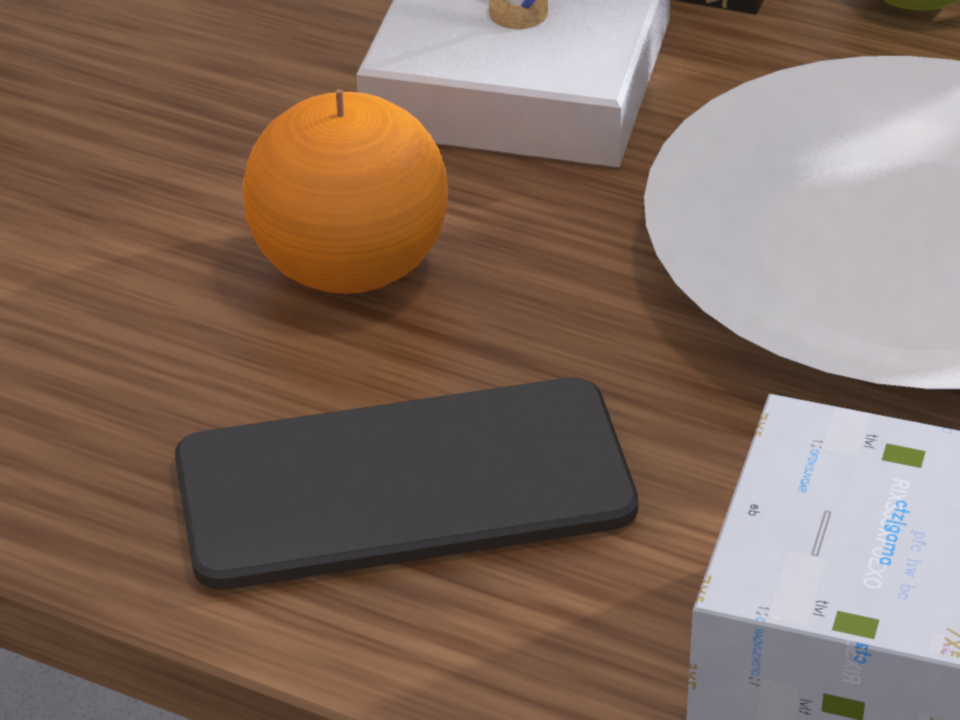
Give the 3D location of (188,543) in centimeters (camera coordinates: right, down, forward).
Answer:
(-9.4, 5.9, 81.1)

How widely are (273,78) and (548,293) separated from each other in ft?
0.579

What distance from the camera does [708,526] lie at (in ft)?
2.667

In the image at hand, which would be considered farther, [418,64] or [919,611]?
[418,64]

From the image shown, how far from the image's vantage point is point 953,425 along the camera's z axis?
848 millimetres

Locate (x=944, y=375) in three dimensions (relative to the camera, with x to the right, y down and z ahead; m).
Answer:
(0.156, 0.005, 0.840)

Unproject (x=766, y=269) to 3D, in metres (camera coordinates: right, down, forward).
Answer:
(0.104, -0.033, 0.907)

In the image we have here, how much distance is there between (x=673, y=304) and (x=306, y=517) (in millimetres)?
171

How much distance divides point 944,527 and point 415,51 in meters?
0.341

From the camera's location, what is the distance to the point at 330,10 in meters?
1.049

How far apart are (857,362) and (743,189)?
0.112m

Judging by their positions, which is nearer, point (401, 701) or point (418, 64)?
point (401, 701)

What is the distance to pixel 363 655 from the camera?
30.42 inches

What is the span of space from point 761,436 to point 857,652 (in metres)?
0.087

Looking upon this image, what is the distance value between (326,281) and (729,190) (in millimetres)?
160

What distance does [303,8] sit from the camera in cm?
105.1

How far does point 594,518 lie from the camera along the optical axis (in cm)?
80.6

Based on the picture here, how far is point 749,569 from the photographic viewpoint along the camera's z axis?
2.314ft

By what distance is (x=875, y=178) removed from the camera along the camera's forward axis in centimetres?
94.7

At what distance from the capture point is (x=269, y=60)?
102.2 cm

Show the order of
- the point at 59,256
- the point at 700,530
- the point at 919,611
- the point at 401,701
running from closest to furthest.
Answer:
the point at 919,611 → the point at 401,701 → the point at 700,530 → the point at 59,256

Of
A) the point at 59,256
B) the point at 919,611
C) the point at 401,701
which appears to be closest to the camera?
the point at 919,611
